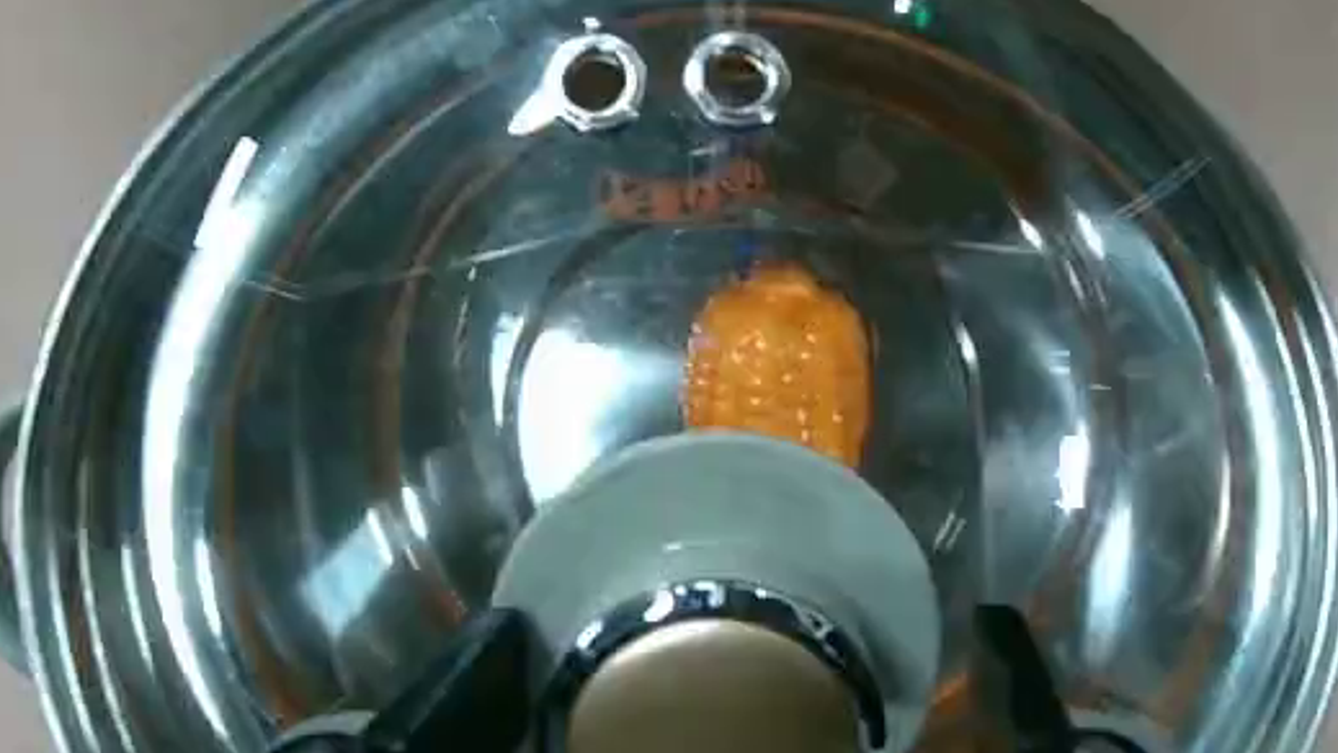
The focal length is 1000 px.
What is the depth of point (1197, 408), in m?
0.195
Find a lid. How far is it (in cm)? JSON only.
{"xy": [730, 145], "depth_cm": 20.0}
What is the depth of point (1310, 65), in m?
0.310
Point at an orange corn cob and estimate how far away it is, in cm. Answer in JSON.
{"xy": [782, 346], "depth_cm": 20.2}
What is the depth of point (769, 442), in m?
0.151
